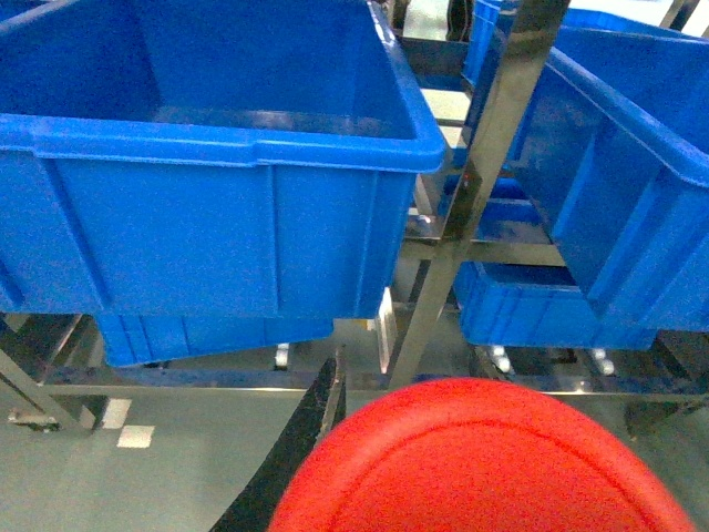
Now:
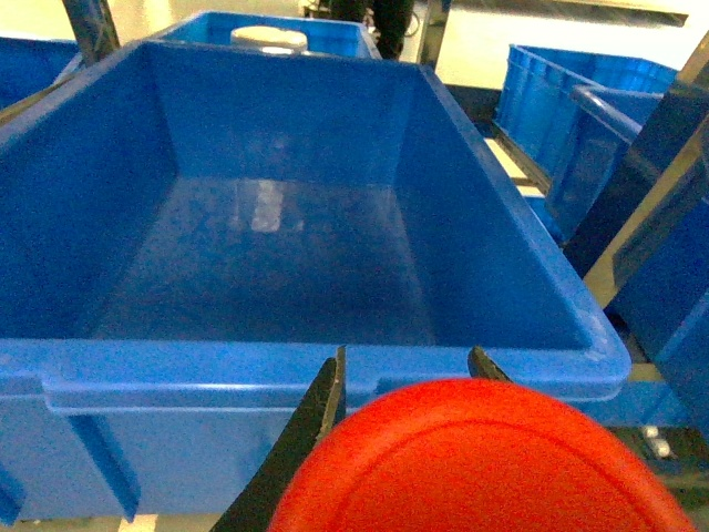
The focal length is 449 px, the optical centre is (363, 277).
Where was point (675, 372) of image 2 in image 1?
[569, 246]
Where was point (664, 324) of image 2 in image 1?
[557, 203]
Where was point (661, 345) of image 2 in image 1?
[555, 218]
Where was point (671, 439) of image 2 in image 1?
[619, 360]
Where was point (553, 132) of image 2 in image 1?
hidden
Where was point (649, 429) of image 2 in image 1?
[598, 352]
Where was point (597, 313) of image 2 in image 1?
[432, 126]
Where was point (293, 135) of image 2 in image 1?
[259, 69]
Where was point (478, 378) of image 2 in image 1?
on the gripper
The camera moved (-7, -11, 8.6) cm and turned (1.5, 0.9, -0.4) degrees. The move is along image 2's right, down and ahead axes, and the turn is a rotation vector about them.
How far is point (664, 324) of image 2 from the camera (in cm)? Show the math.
Same point in image 1: (557, 203)
Lens distortion: small
Corrected for the turn = (557, 203) rotated by (-1.5, -0.9, 0.4) degrees = (548, 217)
Disparity in x = 548 − 664 = -116 px
Pixels from centre = 548 − 363 = 185 px
Depth = (focal length × move right − pixels from centre × move ahead) / disparity = (449 × (-7) − 185 × 8.6) / (-116) = (-3143 − 1591) / (-116) = -4734 / (-116) = 40.8 cm
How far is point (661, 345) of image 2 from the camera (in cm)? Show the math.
Same point in image 1: (555, 218)
Lens distortion: small
Corrected for the turn = (555, 218) rotated by (-1.5, -0.9, 0.4) degrees = (547, 232)
Disparity in x = 547 − 661 = -114 px
Pixels from centre = 547 − 363 = 184 px
Depth = (focal length × move right − pixels from centre × move ahead) / disparity = (449 × (-7) − 184 × 8.6) / (-114) = (-3143 − 1582.4) / (-114) = -4725.4 / (-114) = 41.5 cm
